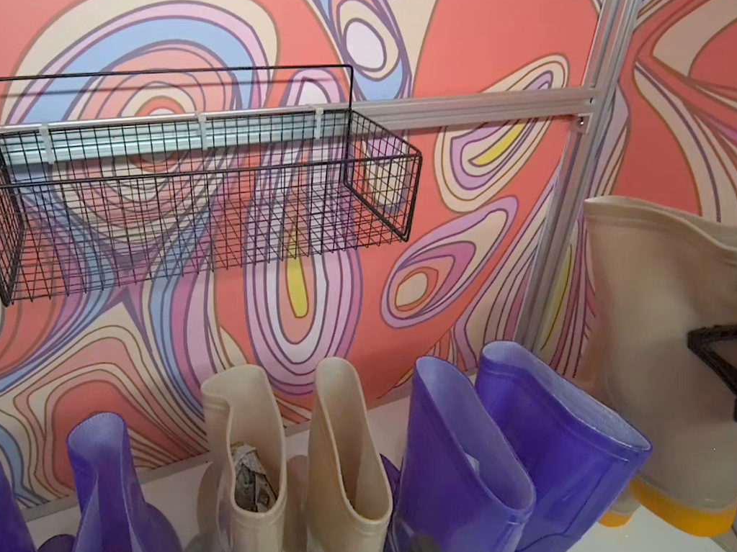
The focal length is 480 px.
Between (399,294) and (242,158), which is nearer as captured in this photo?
(242,158)

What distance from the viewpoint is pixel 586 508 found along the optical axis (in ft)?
1.506

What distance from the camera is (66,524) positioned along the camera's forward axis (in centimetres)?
58.0

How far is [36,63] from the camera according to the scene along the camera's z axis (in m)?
0.434

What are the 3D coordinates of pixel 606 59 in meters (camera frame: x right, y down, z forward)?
(0.332, -0.289, 0.748)

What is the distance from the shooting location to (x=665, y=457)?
0.485 meters

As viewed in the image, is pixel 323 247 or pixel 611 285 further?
pixel 323 247

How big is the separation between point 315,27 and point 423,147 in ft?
0.721

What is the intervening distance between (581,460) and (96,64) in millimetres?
575

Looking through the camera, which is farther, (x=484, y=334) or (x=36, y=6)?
(x=484, y=334)

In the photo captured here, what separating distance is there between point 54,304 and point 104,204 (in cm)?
13.0

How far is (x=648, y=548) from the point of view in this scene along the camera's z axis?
0.656 m

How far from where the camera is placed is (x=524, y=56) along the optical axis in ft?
2.335

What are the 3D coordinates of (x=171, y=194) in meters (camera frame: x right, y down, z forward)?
(-0.234, -0.090, 0.548)

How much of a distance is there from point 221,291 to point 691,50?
66.6 centimetres

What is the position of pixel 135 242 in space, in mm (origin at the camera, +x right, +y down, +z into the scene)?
(-280, -38, 548)

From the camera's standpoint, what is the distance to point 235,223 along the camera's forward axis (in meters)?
0.603

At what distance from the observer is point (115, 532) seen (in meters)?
0.316

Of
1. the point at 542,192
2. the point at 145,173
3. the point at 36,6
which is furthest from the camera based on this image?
the point at 542,192

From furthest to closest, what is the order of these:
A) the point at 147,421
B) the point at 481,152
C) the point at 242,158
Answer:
1. the point at 481,152
2. the point at 147,421
3. the point at 242,158

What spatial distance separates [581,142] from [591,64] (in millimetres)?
104

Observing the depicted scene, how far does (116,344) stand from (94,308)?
0.056 meters

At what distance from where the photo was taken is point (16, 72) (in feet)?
1.403
